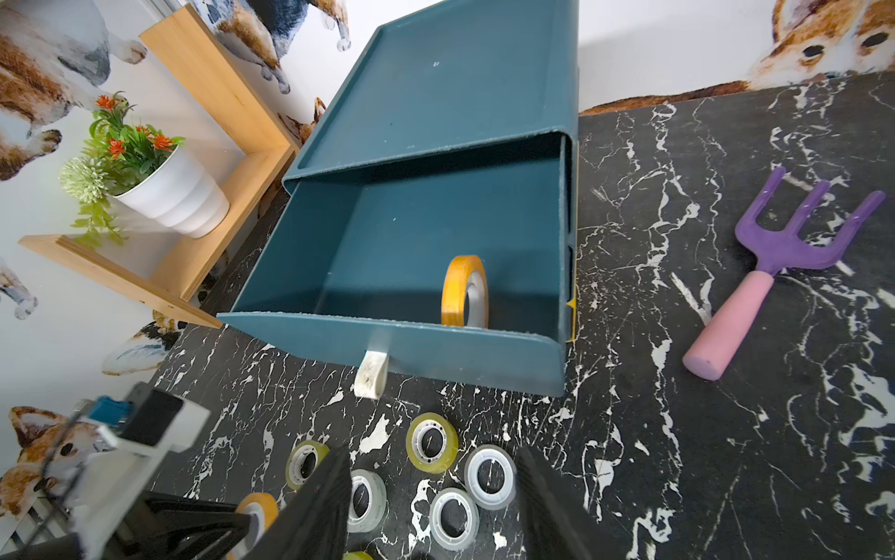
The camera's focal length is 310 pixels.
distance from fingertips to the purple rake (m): 0.365
